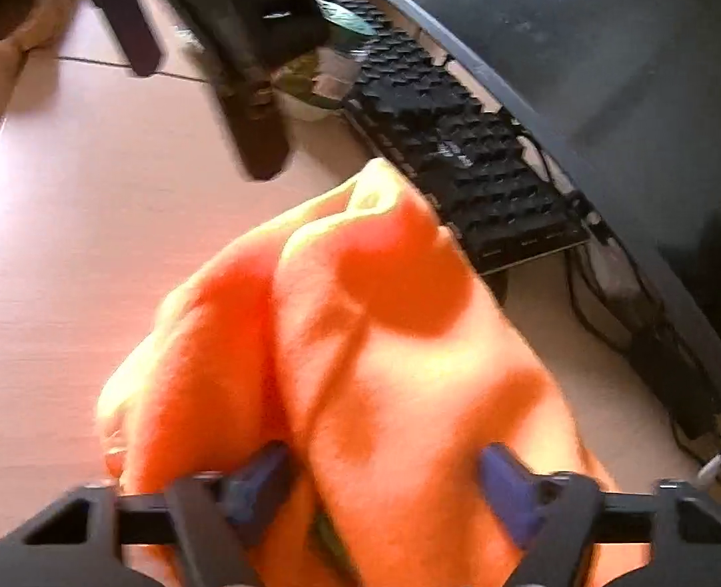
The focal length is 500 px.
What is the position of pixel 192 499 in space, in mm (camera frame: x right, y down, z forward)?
(-31, 37, 83)

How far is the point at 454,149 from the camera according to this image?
15.43 inches

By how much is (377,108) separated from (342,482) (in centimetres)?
33.6

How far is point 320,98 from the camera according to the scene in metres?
0.38

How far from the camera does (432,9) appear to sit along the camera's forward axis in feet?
1.47

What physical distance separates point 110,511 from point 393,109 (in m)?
0.38

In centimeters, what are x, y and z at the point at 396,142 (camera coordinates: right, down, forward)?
(2.6, -11.6, 37.2)

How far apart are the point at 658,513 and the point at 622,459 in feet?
0.93

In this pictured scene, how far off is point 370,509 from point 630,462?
0.28 meters

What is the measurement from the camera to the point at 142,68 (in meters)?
0.19

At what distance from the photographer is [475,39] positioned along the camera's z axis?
410mm

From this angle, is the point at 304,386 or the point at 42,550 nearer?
the point at 42,550

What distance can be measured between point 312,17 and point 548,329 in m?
0.31

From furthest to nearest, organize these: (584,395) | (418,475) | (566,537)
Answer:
1. (584,395)
2. (418,475)
3. (566,537)

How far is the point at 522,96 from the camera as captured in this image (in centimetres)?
37.6

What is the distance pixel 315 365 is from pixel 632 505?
0.08 metres

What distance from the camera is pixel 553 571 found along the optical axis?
5.9 cm

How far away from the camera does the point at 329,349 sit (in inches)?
5.18

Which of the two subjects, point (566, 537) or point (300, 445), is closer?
point (566, 537)

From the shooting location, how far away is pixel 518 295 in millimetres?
371

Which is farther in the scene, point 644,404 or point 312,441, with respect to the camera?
point 644,404

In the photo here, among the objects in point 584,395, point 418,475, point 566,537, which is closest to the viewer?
point 566,537

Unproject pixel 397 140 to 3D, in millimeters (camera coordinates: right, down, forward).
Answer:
(27, -119, 374)
